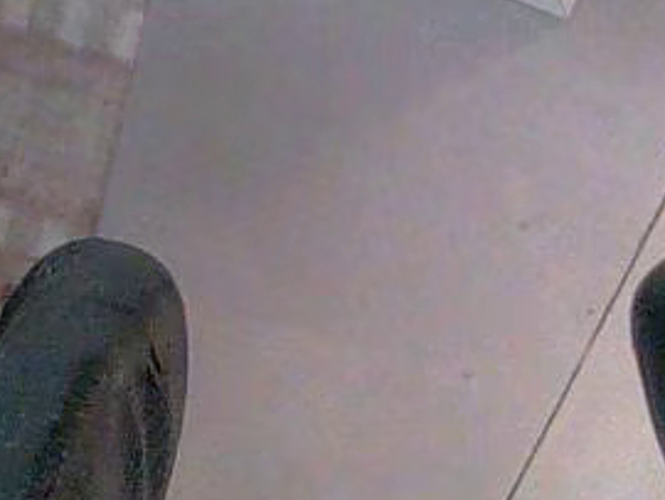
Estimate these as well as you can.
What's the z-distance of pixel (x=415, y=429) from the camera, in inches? Approximately 26 inches
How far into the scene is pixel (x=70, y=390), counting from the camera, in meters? Approximately 0.07 meters
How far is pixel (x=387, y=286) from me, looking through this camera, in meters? Approximately 0.67 meters
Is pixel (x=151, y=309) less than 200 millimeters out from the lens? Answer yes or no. Yes
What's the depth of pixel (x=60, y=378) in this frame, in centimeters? Approximately 7 centimeters
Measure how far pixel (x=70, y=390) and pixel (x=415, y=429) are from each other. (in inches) Approximately 24 inches
